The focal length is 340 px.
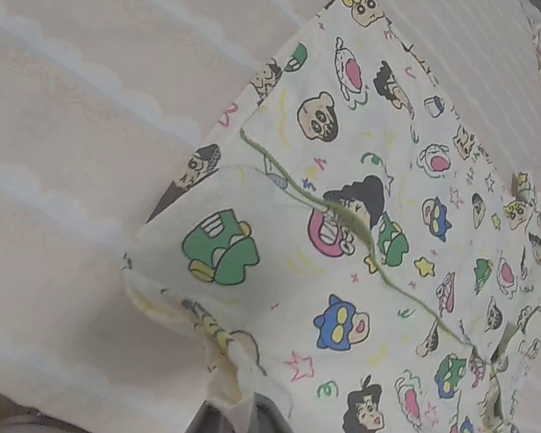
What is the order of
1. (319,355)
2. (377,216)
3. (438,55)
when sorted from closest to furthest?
(319,355), (377,216), (438,55)

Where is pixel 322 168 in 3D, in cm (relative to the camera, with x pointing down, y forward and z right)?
(-3.5, 24.5, 3.8)

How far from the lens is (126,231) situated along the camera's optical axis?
0.17 metres

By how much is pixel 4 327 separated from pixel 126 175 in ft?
0.34

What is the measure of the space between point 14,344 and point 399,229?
293 millimetres

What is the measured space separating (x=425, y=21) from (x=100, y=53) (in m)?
0.42

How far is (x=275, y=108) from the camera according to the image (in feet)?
0.75

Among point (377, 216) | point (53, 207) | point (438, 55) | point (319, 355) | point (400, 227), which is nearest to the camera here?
point (53, 207)

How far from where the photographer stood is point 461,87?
0.42 meters

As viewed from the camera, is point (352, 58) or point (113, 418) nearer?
point (113, 418)

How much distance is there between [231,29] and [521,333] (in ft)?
1.71

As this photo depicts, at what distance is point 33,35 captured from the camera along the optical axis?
155mm

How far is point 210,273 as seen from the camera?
191mm

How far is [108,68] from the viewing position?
0.18 meters

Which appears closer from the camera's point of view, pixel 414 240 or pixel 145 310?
pixel 145 310

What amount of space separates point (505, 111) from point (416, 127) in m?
0.33

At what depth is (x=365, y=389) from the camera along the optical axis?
0.25 meters

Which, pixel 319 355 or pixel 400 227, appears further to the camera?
pixel 400 227

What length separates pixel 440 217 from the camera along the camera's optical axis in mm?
334

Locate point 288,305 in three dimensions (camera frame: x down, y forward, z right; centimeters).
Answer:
(5.8, 21.6, 1.2)

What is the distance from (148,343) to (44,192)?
3.88 inches

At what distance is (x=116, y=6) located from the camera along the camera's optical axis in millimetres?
184

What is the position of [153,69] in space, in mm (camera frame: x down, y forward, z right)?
(-93, 194, -72)
